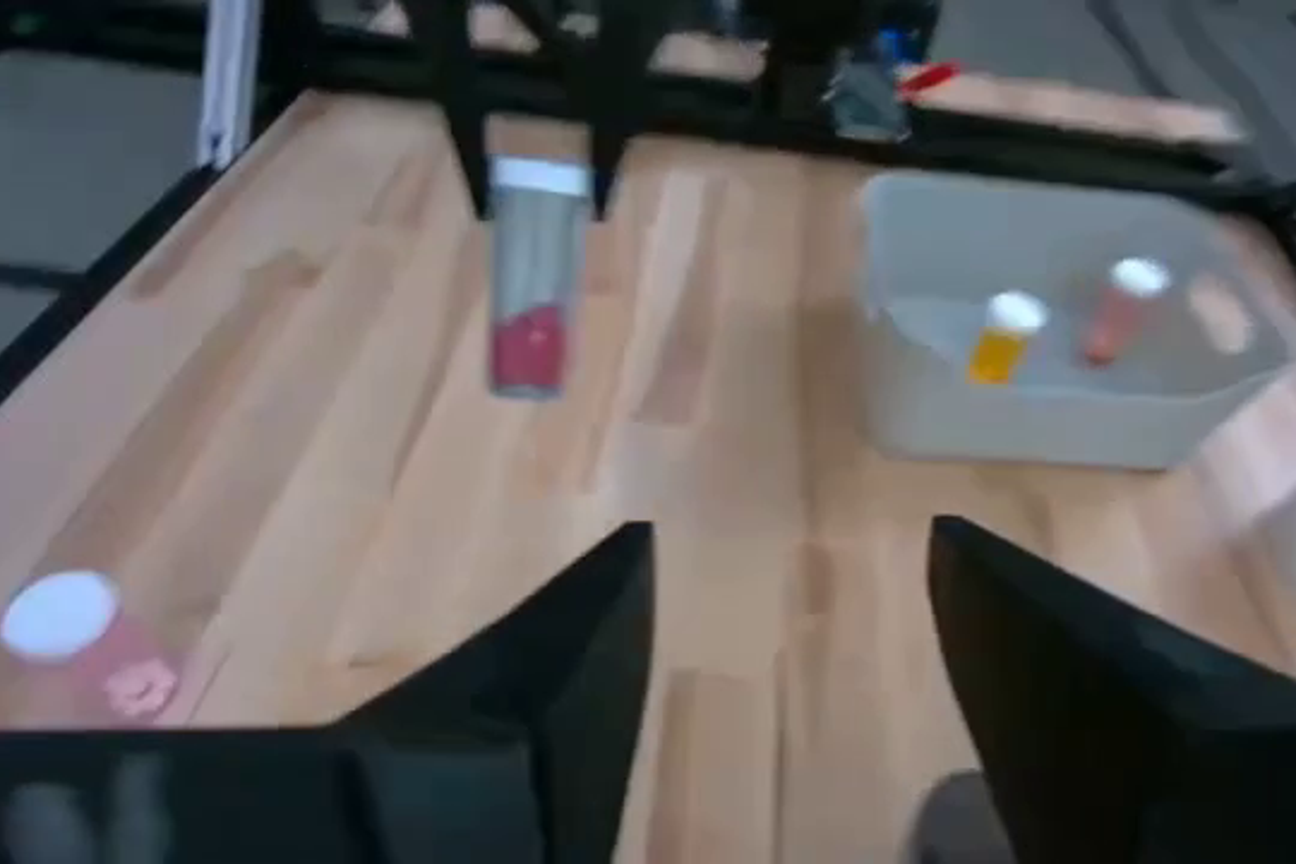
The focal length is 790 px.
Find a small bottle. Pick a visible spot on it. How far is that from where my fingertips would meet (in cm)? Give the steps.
Where the fingertips would meet: pixel (808, 561), depth: about 10.9 cm
Small bottle: pixel (1136, 277), depth: about 40.9 cm
Forward = object depth - fingertip depth = 40.9 - 10.9 = 30.0 cm
Right of the fingertips: about 20.2 cm
Down from the fingertips: about -9.8 cm
Total distance = sqrt(forward^2 + right^2 + down^2) = sqrt(30.0^2 + 20.2^2 + (-9.8)^2) = 37.5 cm
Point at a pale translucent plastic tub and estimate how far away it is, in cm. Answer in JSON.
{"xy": [970, 238], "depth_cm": 44.6}
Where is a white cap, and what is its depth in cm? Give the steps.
Pixel: (58, 615)
Opposite edges: (58, 574), (58, 661)
Span in pixels = 661 - 574 = 87 px
Actual span: about 2.6 cm
Depth = focal length * actual span / span in pixels = 790 * 2.6 / 87 = 23.6 cm
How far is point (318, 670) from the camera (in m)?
0.291
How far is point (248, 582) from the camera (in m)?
0.312
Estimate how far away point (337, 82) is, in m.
0.572
